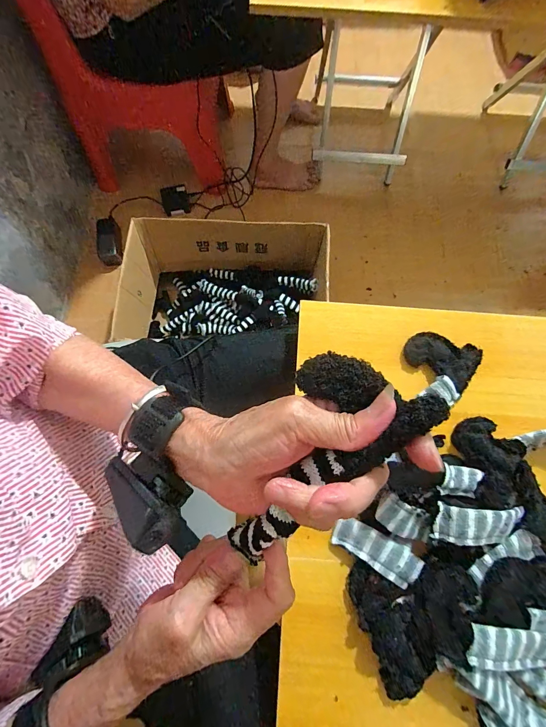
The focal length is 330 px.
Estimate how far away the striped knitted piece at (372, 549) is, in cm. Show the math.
Endpoints: (338, 522), (419, 575)
Actual size ≈ 10.1 cm
Apparent size = √((419 − 338)² + (575 − 522)²) = 97 px
Depth = focal length × actual size / apparent size = 330 × 10.1 / 97 = 34.4 cm
